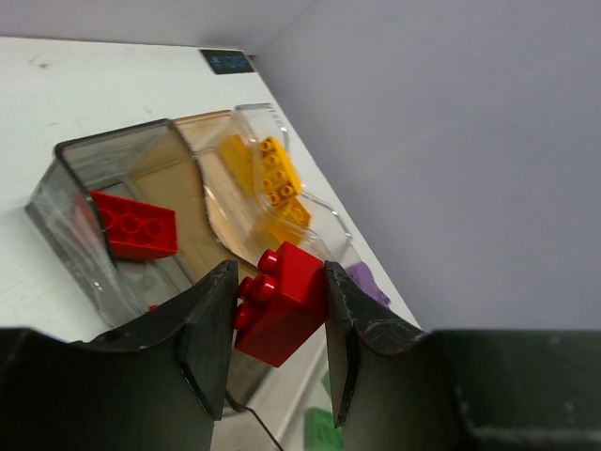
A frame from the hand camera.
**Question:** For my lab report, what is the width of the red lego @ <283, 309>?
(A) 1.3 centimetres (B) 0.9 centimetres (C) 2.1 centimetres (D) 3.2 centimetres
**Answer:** D

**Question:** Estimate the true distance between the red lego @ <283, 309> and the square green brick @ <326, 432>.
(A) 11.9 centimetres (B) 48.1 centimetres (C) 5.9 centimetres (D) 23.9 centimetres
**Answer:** D

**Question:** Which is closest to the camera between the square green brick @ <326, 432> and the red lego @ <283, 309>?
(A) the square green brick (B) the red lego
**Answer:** B

